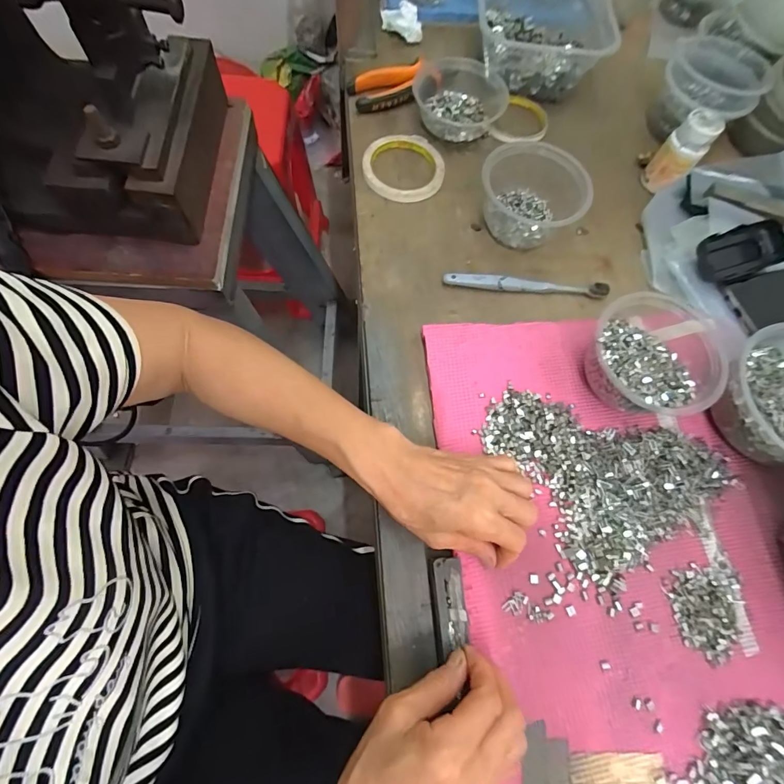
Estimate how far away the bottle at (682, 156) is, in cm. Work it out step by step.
Opposite edges: (715, 111), (647, 190)
Real span parallel to the image plane ≈ 12.2 cm
Span in the image = sqrt((715 - 647)^2 + (190 - 111)^2) = 104 px
Focal length ≈ 410 px
Distance from the camera = focal length * real span / span in the image = 410 * 12.2 / 104 = 48.1 cm
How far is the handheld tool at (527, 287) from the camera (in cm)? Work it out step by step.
Opposite edges: (442, 279), (609, 292)
Real span parallel to the image plane ≈ 18.2 cm
Span in the image = sqrt((609 - 442)^2 + (292 - 279)^2) = 168 px
Distance from the camera = focal length * real span / span in the image = 410 * 18.2 / 168 = 44.4 cm
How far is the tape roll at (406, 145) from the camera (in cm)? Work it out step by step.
Opposite edges: (362, 169), (445, 169)
Real span parallel to the image plane ≈ 10.0 cm
Span in the image = 445 - 362 = 83 px
Distance from the camera = focal length * real span / span in the image = 410 * 10.0 / 83 = 49.4 cm
